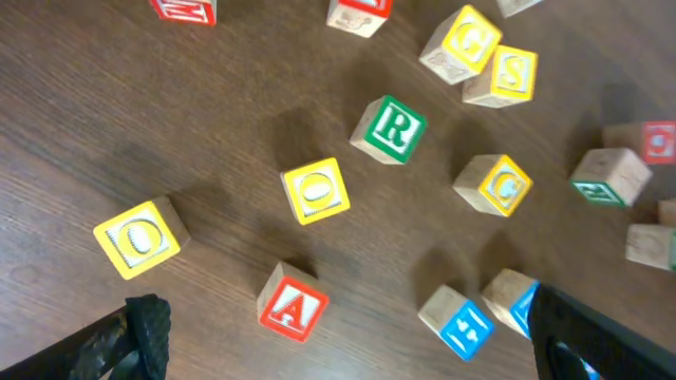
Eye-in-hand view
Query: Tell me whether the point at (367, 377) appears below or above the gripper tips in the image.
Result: below
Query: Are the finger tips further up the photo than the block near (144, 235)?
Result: no
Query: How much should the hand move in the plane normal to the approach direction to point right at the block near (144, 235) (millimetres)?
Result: left: 96 millimetres, then down: 23 millimetres
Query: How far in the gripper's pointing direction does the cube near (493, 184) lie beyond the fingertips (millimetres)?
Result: approx. 125 millimetres
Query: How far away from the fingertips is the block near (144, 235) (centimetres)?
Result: approx. 12.2 centimetres
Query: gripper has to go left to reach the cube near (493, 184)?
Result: no
